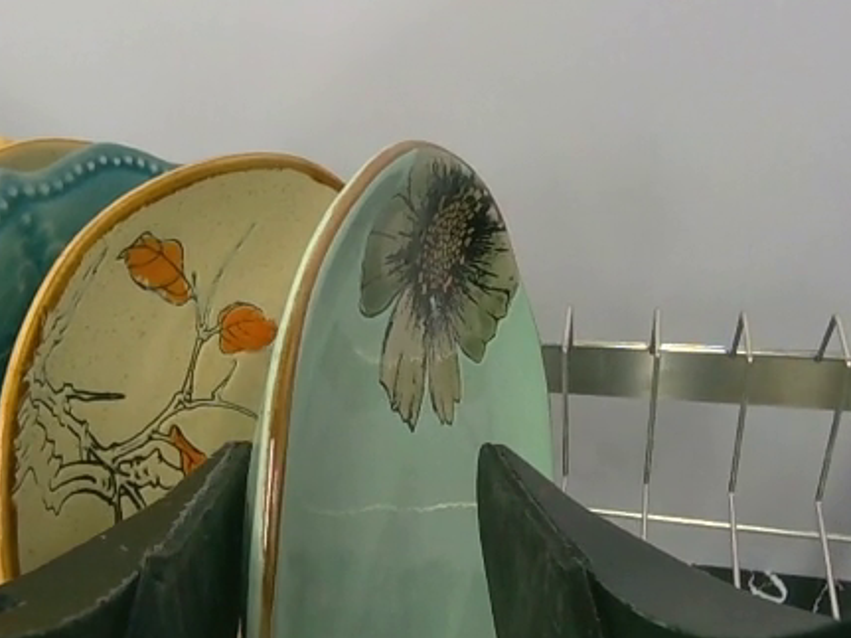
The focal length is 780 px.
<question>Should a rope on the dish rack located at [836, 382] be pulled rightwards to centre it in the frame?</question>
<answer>No.</answer>
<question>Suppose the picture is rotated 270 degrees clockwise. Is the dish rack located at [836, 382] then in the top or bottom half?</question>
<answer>Top.</answer>
